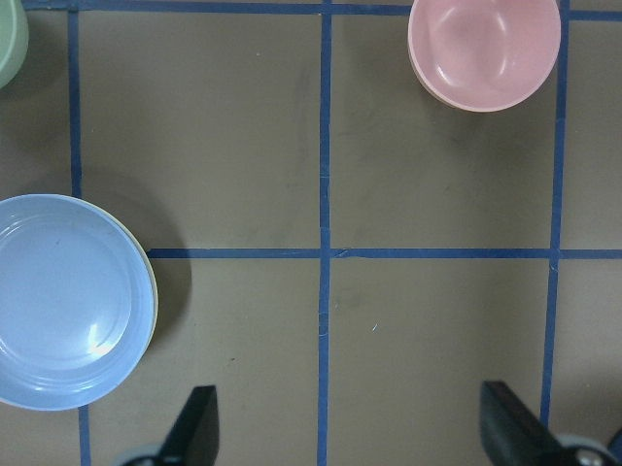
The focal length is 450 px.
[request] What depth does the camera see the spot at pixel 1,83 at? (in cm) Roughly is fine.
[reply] 41 cm
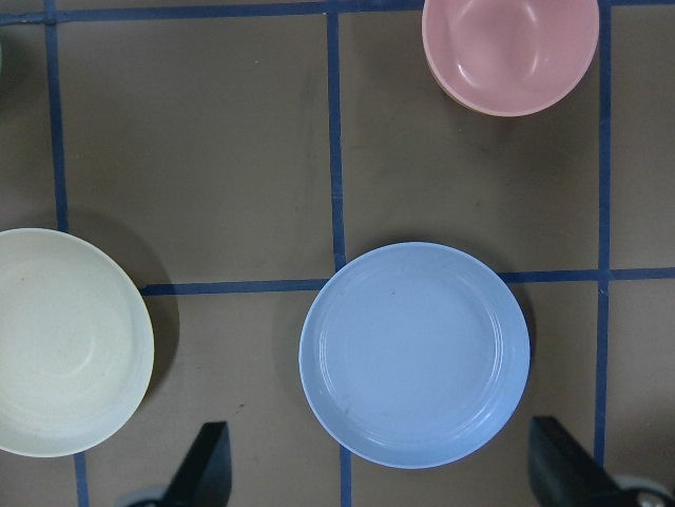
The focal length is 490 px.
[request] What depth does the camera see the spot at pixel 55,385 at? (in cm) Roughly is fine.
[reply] 44 cm
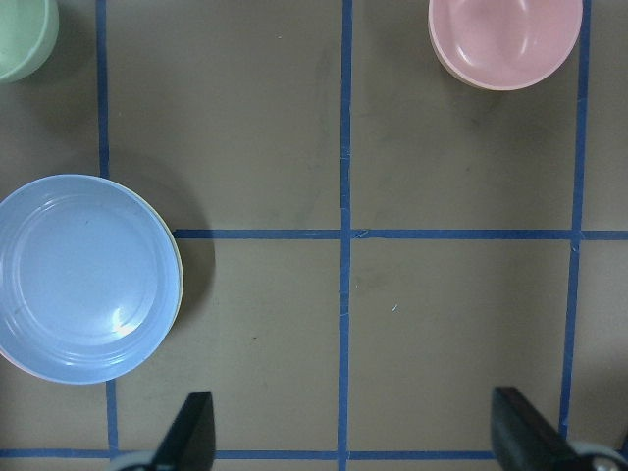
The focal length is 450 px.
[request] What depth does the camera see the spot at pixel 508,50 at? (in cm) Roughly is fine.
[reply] 44 cm
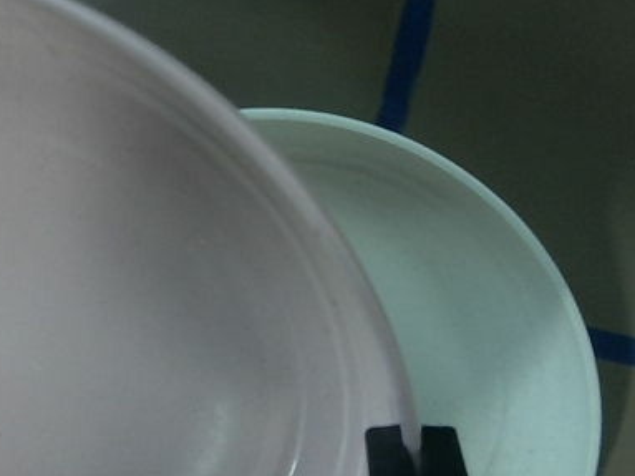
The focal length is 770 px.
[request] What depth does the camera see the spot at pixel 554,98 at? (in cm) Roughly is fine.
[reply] 23 cm
